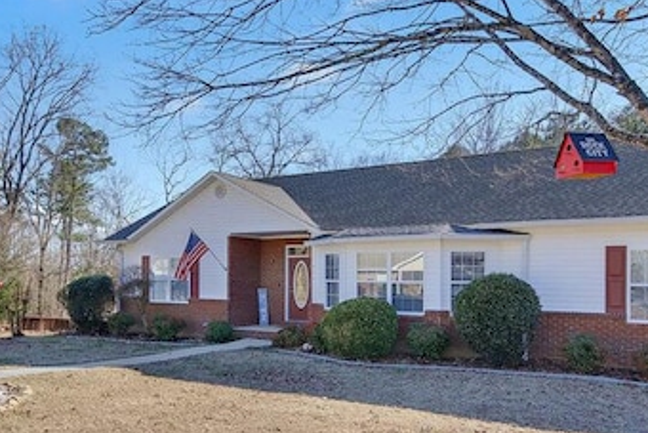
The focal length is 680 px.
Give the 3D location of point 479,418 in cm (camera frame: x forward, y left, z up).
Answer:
(887, -202, -264)

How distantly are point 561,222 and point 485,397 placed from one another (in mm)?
5408

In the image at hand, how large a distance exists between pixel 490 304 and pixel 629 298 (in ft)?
9.16

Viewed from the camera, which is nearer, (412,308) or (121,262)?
(412,308)

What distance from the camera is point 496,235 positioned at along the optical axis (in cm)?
1517

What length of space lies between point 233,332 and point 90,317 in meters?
5.46

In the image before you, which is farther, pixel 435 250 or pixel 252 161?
pixel 252 161

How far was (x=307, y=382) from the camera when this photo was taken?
12.0 m

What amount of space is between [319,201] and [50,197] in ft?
65.6

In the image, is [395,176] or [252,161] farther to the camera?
[252,161]

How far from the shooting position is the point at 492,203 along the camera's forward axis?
16.4m

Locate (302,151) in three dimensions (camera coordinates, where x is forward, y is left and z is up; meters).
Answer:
(36.10, 1.20, 3.30)

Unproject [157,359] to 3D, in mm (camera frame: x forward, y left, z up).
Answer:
(15163, 3809, -3267)

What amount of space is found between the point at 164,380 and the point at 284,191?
9.77m

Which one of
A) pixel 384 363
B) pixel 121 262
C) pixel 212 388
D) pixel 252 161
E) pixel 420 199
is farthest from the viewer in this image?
pixel 252 161

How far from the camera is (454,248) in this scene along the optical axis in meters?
15.6

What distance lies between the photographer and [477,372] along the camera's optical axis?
13137 millimetres

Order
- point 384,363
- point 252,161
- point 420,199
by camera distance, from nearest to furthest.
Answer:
point 384,363 < point 420,199 < point 252,161

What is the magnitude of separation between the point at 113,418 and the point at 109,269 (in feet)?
75.0

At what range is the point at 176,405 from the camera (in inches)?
366

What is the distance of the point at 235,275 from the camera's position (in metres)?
19.7

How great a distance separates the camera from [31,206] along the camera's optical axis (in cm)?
3329

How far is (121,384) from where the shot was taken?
36.9 feet
